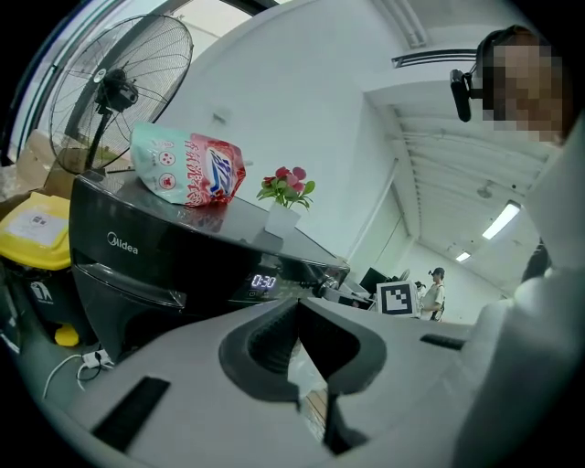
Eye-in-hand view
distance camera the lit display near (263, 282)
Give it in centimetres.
about 21.1 centimetres
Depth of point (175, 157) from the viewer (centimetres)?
about 14.6 centimetres
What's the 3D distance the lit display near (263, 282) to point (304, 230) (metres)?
about 1.092 metres
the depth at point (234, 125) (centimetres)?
about 68.6 centimetres
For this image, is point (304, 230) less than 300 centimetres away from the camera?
yes
